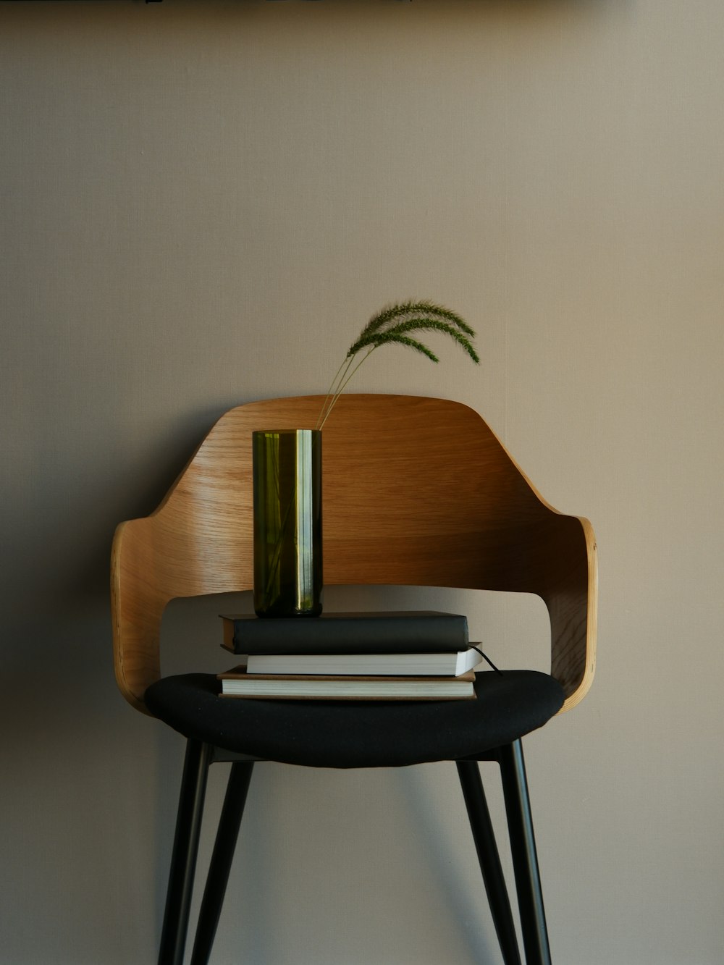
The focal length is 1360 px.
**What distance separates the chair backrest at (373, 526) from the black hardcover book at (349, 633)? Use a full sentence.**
The actual distance between the chair backrest at (373, 526) and the black hardcover book at (349, 633) is close to 0.4 metres.

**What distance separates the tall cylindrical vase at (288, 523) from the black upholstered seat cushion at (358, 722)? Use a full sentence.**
The actual distance between the tall cylindrical vase at (288, 523) and the black upholstered seat cushion at (358, 722) is close to 0.3 metres.

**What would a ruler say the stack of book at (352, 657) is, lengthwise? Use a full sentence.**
End to end, the stack of book at (352, 657) spans about 0.3 metres.

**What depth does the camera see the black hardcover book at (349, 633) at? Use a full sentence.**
The distance from the camera to the black hardcover book at (349, 633) comes out to 1.4 metres.

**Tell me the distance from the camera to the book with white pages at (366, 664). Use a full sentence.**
By my estimate, the book with white pages at (366, 664) is 1.4 metres from the camera.

